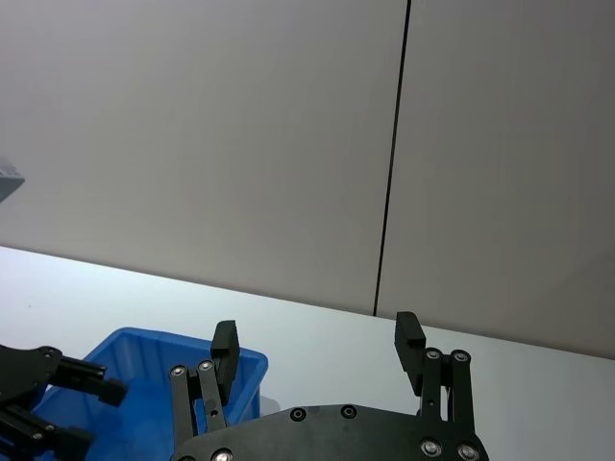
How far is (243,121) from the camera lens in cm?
52.5

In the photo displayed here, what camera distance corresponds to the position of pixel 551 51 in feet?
1.275

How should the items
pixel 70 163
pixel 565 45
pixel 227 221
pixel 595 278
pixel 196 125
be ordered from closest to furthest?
pixel 565 45, pixel 595 278, pixel 196 125, pixel 227 221, pixel 70 163

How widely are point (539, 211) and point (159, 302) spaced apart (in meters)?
0.542

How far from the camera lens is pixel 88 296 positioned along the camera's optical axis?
0.595 meters

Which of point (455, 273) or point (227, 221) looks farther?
point (227, 221)

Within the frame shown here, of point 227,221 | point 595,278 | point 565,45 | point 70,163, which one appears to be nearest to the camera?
point 565,45

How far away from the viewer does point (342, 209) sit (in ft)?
1.726

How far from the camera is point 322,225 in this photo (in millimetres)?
544

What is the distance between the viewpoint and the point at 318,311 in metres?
0.572

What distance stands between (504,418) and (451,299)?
0.530 feet

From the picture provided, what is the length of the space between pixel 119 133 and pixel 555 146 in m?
0.599

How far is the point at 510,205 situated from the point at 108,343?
48.4 cm

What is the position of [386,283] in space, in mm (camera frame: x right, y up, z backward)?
(117, -76, -546)

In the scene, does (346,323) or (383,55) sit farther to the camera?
(346,323)

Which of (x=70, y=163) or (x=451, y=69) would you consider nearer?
(x=451, y=69)

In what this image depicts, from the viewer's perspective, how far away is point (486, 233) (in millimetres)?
476

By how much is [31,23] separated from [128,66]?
0.169m

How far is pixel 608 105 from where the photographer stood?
389mm

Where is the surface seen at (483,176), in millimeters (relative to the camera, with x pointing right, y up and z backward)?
(215, 66, -453)

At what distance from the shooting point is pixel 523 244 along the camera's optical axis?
0.467 meters

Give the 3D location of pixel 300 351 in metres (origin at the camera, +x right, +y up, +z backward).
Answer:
(-0.007, -0.158, -0.497)

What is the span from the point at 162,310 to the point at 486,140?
1.641 feet
